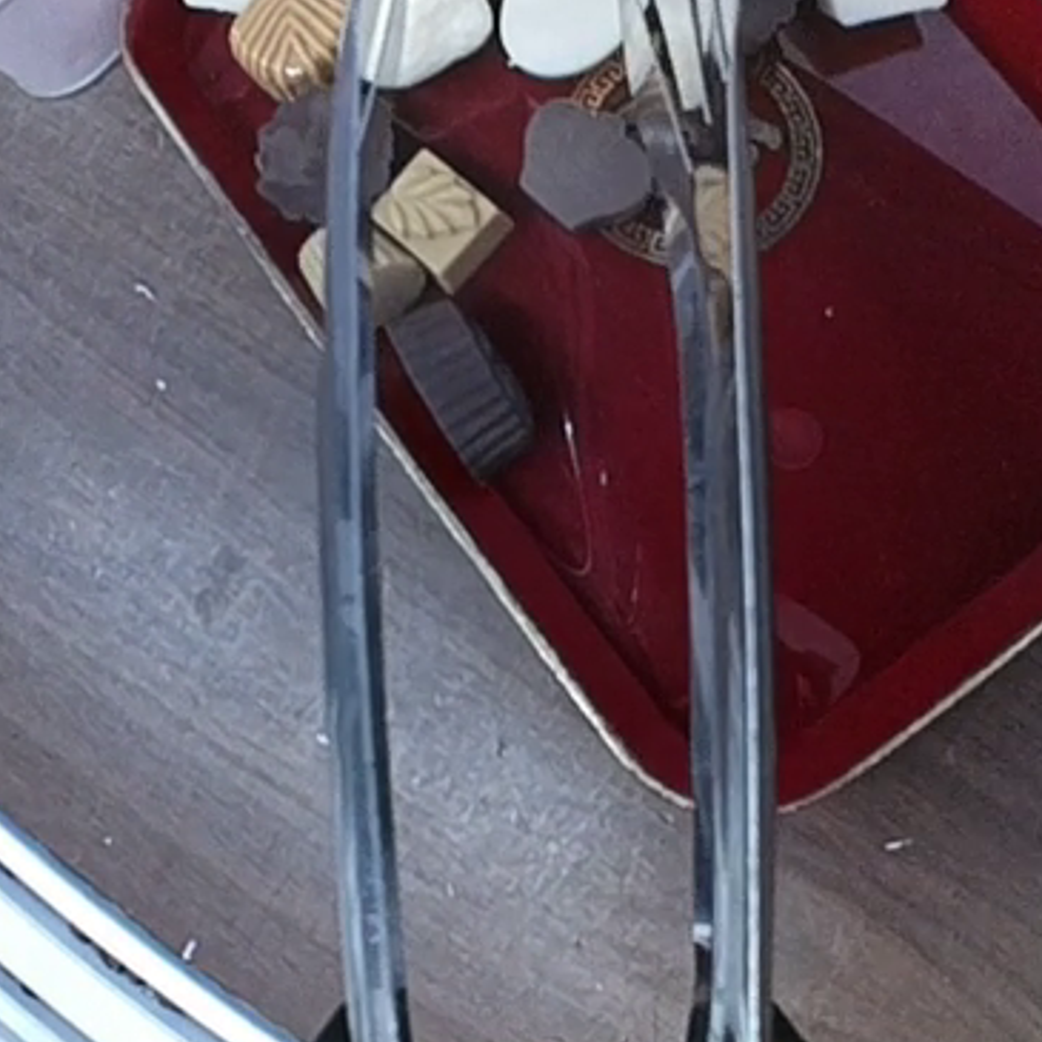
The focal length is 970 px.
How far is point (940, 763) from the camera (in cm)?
18.8
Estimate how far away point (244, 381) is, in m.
0.208
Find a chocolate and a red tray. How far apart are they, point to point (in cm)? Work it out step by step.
Chocolate: at (580, 161), depth ≈ 17.9 cm
Red tray: at (1026, 324), depth ≈ 18.4 cm
Offset across the image ≈ 9.8 cm
Depth offset = 18.4 − 17.9 = 0.5 cm
Straight-line distance = √(offset across the image² + depth offset²) = √(9.8² + 0.5²) = 9.8 cm
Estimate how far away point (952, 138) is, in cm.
18.5
